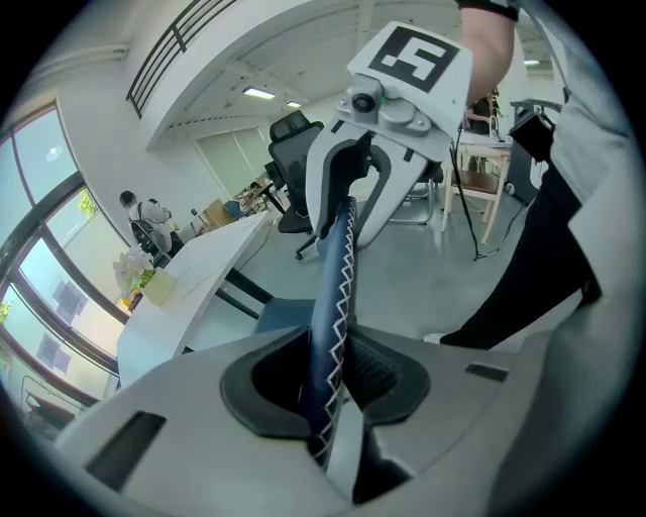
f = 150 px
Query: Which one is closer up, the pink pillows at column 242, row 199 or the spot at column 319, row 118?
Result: pink pillows not visible
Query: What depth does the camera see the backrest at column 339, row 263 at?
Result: 0.1 m
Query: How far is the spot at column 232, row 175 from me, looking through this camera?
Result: 3.7 m
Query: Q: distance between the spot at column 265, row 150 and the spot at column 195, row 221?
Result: 4.6 m
